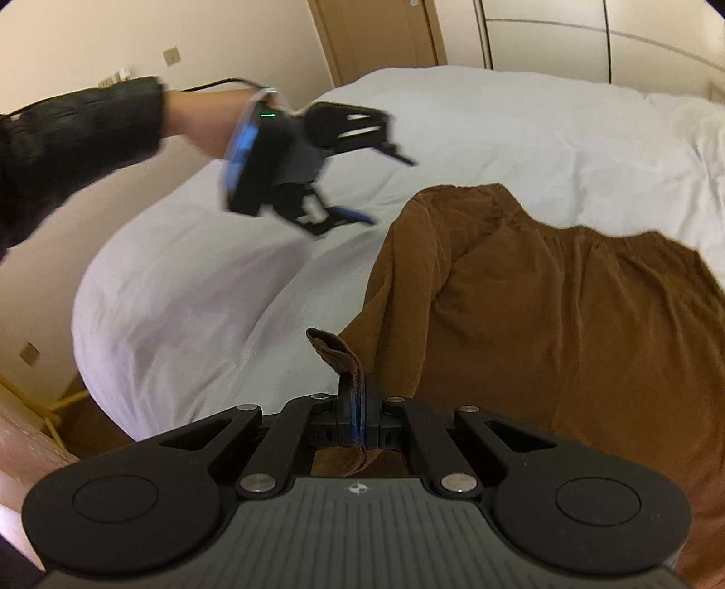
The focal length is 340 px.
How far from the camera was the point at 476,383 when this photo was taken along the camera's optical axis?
0.227 meters

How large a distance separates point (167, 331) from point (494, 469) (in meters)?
0.419

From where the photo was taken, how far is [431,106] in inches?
26.19

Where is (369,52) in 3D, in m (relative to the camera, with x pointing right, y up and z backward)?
(0.038, 1.857, -1.875)

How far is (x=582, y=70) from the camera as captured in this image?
1.292 metres

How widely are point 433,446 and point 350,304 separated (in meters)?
0.253

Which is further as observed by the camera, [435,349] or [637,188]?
[637,188]

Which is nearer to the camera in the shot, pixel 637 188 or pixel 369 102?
pixel 637 188

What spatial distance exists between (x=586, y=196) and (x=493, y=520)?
507 millimetres

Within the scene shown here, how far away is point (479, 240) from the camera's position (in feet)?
1.103

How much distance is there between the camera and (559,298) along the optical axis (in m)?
0.266

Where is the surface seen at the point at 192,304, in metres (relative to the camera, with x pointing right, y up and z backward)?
(-0.225, 0.009, -0.399)

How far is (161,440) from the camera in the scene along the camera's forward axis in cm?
6.5

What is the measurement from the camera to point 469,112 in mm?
634

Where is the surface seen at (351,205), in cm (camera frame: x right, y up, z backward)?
(-1.8, 15.6, -47.8)

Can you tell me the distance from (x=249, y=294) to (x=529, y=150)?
1.730 ft

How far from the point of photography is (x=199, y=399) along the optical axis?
302 millimetres

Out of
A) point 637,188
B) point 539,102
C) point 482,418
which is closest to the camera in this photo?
point 482,418

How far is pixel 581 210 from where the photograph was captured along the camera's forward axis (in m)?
0.380

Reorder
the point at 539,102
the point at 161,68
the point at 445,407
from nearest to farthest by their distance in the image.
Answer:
the point at 445,407 → the point at 539,102 → the point at 161,68

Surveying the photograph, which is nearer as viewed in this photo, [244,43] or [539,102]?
[539,102]

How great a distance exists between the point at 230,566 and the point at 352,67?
2.739 meters

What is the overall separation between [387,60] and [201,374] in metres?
2.424
